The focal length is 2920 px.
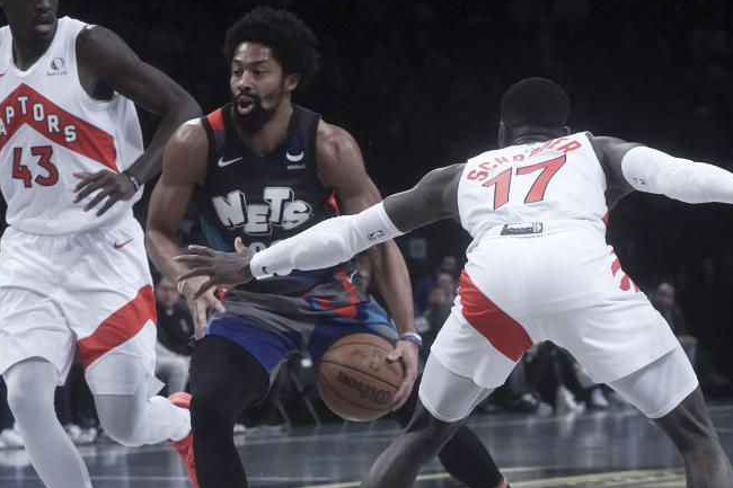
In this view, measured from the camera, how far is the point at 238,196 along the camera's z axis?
9922 millimetres

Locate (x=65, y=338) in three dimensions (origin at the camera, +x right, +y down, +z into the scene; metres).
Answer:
(-1.04, 0.33, 10.09)

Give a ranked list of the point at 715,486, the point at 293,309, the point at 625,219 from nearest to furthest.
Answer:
the point at 715,486 < the point at 293,309 < the point at 625,219

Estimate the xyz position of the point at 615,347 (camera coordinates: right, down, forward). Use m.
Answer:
(0.68, 0.28, 7.96)

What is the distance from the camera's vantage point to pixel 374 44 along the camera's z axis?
37.6 m

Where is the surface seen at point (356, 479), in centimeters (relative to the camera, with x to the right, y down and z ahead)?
(-6, 141, 1742)

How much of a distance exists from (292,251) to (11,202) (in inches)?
79.3

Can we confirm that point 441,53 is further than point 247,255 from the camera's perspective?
Yes

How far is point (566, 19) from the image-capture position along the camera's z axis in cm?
3839

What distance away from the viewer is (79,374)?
2410cm

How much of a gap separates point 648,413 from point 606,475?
30.2 feet

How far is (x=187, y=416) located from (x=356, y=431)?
14.9m

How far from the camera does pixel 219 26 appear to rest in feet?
118

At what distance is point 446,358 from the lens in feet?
27.4

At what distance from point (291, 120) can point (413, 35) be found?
28034mm

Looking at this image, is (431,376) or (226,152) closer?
(431,376)

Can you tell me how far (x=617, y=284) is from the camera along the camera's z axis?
809 centimetres

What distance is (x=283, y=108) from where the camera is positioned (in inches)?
394

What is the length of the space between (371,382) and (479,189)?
1.21 m

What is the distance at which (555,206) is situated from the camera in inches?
324

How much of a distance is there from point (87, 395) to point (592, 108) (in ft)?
47.4

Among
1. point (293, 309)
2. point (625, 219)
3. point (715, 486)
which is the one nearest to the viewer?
point (715, 486)

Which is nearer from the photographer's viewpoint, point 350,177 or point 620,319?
point 620,319
